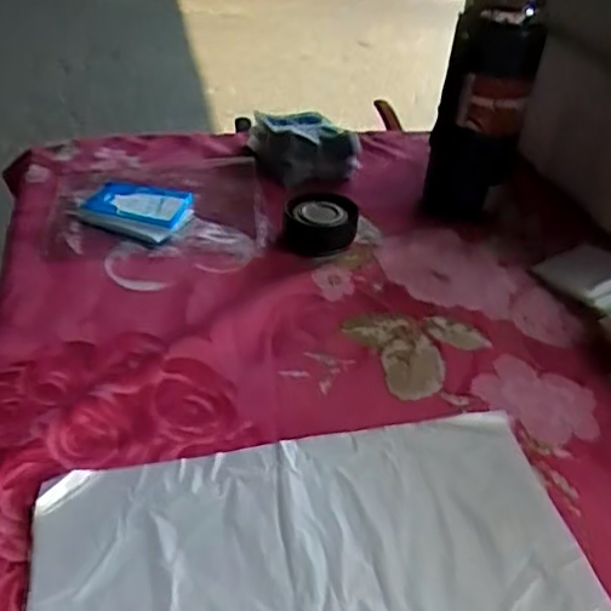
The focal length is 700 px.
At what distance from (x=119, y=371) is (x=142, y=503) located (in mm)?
114

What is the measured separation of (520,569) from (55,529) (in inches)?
10.21

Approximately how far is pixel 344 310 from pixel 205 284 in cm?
11.6

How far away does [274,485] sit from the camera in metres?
0.422

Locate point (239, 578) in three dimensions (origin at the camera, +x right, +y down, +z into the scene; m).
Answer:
(-0.035, 0.146, 0.377)

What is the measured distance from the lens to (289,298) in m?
0.562

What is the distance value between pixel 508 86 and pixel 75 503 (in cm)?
46.2

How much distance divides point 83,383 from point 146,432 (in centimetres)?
6.4

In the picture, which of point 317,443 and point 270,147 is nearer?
point 317,443

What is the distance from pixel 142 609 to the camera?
1.183ft

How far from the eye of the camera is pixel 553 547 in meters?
0.411

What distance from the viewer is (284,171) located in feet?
2.252

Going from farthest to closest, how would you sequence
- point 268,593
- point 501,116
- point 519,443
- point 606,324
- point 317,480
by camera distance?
point 501,116
point 606,324
point 519,443
point 317,480
point 268,593

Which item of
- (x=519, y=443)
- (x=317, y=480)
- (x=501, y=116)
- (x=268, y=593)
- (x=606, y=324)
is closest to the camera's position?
(x=268, y=593)

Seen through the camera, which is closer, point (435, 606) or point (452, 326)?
point (435, 606)

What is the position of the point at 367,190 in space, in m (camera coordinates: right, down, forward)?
(0.065, -0.120, 0.734)

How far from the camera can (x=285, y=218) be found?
2.051 feet

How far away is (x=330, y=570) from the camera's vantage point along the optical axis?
386 millimetres

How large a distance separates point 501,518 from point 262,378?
0.180m

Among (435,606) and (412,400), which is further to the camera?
(412,400)

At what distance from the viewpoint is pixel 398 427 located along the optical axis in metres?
0.471

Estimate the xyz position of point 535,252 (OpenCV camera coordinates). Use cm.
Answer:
(21.0, -4.8, 64.7)

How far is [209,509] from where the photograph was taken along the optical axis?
15.99 inches
